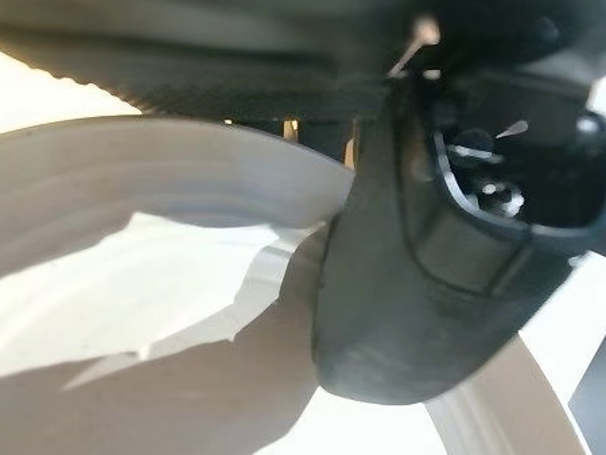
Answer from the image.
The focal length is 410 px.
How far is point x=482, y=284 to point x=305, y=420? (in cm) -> Roughly 7.1 centimetres.
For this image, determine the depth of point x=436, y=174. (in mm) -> Roughly 48 millimetres.
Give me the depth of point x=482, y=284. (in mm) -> Roughly 52 millimetres.
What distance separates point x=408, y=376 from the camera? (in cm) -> Roughly 8.1 centimetres.
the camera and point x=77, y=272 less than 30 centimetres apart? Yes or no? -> Yes.
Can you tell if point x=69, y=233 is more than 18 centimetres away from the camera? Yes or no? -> No.
